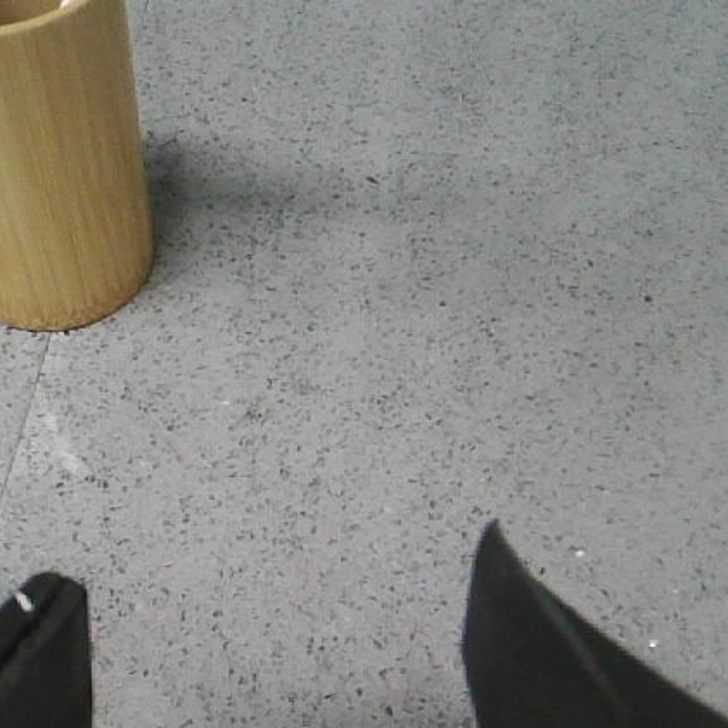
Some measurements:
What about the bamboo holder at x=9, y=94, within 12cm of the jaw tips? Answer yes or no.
No.
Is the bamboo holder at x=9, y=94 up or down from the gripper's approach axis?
Up.
